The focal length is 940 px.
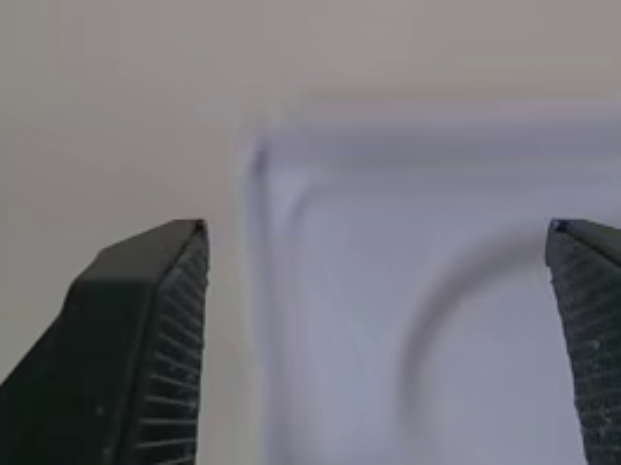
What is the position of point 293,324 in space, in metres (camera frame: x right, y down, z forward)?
(-0.003, 0.016, 0.167)

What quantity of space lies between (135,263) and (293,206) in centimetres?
9.7

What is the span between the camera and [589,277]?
0.091 meters

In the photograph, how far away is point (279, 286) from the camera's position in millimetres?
171

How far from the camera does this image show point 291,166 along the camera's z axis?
182mm

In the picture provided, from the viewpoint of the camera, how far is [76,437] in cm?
6.4

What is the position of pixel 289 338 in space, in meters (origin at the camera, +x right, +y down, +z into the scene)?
(-0.004, 0.019, 0.166)

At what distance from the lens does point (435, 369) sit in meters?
0.163

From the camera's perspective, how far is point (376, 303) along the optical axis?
0.169 metres

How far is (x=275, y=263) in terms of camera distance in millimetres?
173

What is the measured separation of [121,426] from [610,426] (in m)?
0.045

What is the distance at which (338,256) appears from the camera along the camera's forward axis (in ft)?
0.571

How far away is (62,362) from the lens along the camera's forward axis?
7.0cm

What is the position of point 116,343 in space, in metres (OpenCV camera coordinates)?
(-0.015, 0.008, 0.070)
